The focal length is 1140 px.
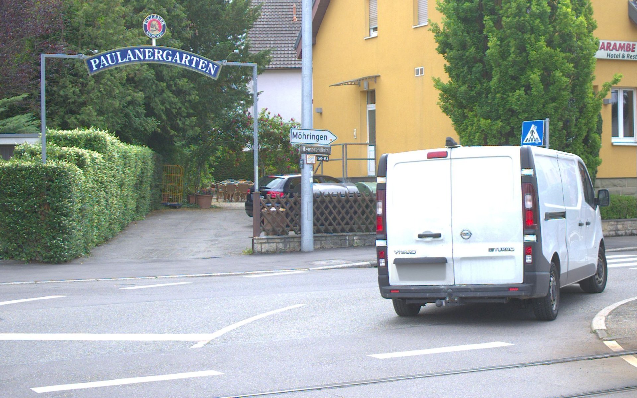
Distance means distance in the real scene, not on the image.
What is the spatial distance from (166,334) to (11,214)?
10390 mm

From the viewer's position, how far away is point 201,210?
3843cm

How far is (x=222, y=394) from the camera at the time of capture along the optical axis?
8.42 metres

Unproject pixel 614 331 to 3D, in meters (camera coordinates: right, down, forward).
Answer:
(2.99, 1.36, 11.38)

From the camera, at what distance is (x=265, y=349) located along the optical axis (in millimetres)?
10932

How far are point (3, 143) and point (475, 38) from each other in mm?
11600

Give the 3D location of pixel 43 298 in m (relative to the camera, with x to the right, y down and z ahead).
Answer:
(-3.89, 1.47, 16.17)

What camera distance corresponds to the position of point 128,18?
37178 mm

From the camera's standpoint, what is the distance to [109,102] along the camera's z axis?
3338cm

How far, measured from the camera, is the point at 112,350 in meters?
11.0

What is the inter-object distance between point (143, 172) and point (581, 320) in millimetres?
19885

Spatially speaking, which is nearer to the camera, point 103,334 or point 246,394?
point 246,394

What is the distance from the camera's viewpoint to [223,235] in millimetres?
28961

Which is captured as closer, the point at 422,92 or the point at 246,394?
the point at 246,394

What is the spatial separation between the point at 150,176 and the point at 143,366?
81.0 ft

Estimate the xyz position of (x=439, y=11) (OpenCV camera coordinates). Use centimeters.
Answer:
(338, -501, 3117)

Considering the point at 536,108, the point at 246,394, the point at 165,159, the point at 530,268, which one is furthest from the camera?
the point at 165,159

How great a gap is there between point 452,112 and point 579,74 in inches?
131

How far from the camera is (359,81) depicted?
35.4 m

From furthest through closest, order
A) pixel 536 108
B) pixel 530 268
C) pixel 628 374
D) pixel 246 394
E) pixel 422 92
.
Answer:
pixel 422 92 → pixel 536 108 → pixel 530 268 → pixel 628 374 → pixel 246 394

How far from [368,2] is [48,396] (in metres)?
27.6

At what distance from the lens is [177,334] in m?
12.1

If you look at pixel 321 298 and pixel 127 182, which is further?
pixel 127 182
